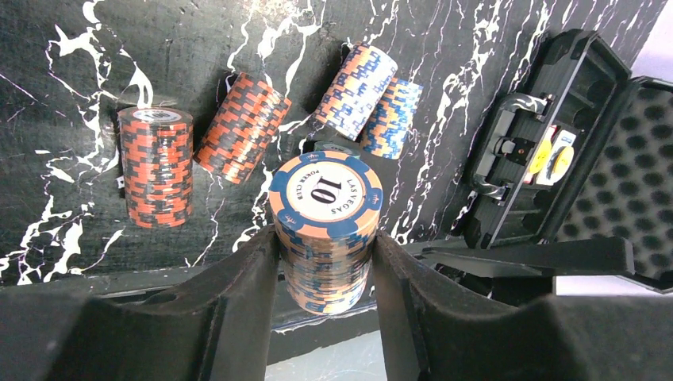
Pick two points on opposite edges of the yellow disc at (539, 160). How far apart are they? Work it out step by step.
Physical span ≈ 5.1 cm
Edges: (533, 174), (549, 141)
Apparent span = √((549 - 533)² + (174 - 141)²) = 37 px
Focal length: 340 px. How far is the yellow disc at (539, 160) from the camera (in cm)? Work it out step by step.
Distance = focal length · physical span / apparent span = 340 · 5.1 / 37 = 46.9 cm
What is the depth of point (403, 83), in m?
0.284
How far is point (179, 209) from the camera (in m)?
0.215
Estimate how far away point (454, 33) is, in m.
0.341
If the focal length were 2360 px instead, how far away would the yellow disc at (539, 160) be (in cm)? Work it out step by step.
Distance = focal length · physical span / apparent span = 2360 · 5.1 / 37 = 325.3 cm
